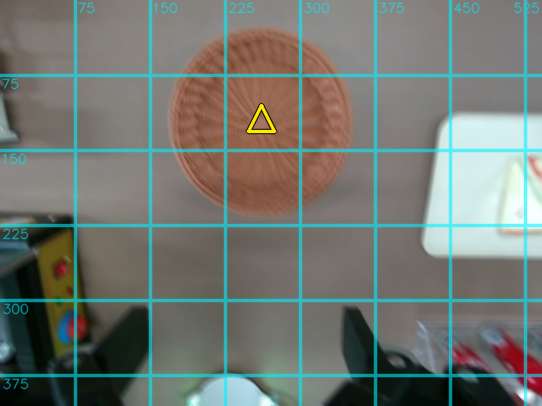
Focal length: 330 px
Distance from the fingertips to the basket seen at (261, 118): 449 millimetres.
